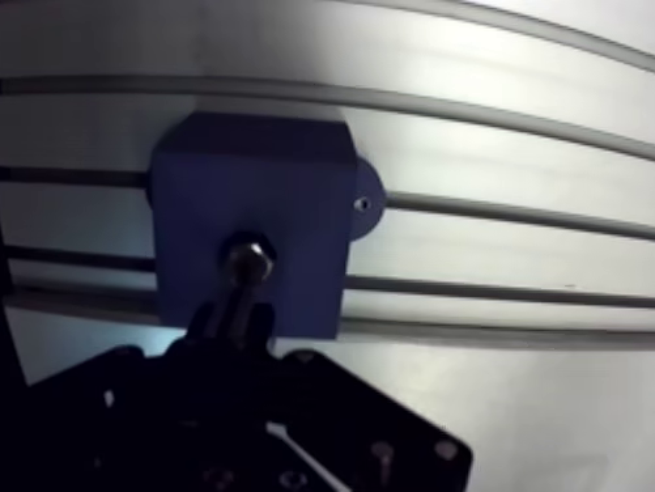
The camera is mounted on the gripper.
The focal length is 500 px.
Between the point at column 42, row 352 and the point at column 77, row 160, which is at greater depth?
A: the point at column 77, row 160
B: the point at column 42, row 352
B: the point at column 42, row 352
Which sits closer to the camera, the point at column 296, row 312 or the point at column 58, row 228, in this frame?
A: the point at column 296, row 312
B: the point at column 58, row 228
A: the point at column 296, row 312
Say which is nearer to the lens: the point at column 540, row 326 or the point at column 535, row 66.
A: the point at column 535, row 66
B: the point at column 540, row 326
A: the point at column 535, row 66
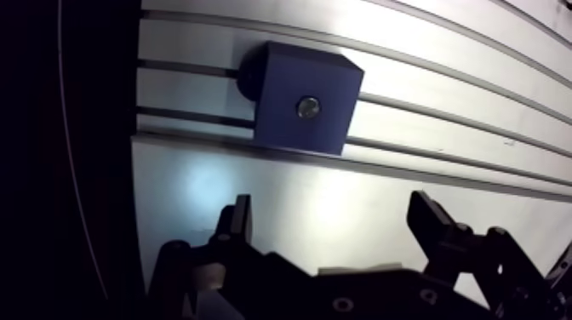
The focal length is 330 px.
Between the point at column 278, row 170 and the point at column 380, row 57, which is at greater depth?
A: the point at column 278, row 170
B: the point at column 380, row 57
A: the point at column 278, row 170
